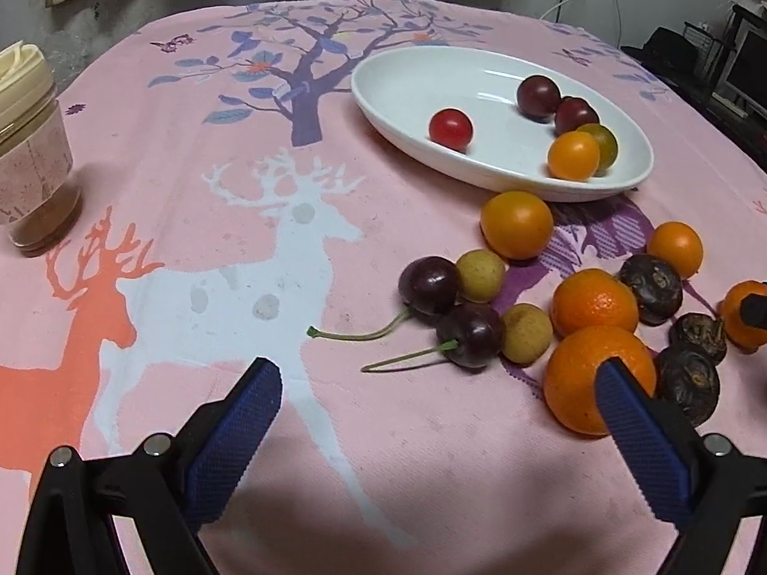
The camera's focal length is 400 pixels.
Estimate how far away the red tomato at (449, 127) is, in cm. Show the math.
Real size ≈ 3.1 cm
Edge pixels: (430, 119), (472, 137)
Size in the image = sqrt((472 - 430)^2 + (137 - 119)^2) = 46 px
Distance = focal length * real size / size in the image = 400 * 3.1 / 46 = 27.0 cm
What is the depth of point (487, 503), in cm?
12.4
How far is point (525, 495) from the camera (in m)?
0.13
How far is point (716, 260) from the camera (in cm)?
25.1
